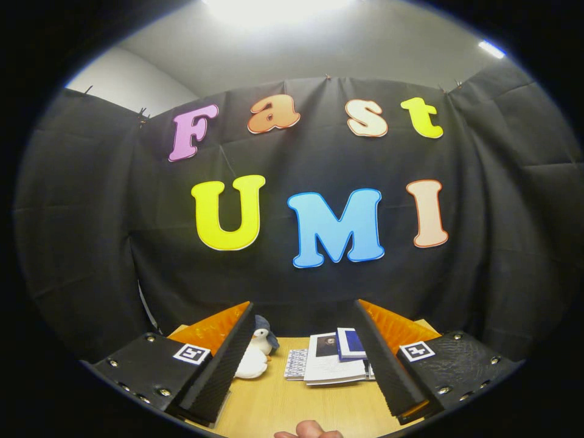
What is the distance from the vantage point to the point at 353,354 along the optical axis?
0.393 metres

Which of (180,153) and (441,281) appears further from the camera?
(180,153)

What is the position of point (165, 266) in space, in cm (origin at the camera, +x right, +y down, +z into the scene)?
(-64.0, 26.3, 83.0)

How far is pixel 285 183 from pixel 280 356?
756 mm

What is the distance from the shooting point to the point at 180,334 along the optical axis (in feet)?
0.270

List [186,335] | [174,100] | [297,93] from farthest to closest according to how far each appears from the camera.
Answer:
[174,100]
[297,93]
[186,335]

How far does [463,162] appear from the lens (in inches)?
24.65

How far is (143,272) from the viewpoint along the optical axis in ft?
2.784

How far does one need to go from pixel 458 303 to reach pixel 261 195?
40.74 inches

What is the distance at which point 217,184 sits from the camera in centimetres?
81.6

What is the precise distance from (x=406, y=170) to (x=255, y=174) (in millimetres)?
612

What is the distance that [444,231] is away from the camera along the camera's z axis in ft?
2.081

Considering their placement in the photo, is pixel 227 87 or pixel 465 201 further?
pixel 227 87

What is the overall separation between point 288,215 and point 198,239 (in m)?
0.415

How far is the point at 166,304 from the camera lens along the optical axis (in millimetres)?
824

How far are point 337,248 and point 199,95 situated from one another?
7.892 feet

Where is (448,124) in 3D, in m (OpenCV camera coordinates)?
(0.766, -0.564, 0.658)

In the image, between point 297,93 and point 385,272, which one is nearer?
point 385,272

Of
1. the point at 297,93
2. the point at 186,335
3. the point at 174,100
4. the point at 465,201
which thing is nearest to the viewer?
the point at 186,335

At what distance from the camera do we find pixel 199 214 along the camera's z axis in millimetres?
811

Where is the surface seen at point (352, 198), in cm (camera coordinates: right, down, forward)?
(22.3, -9.1, 71.2)

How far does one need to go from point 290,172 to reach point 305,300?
576 mm

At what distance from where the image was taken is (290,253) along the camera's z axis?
0.737 m
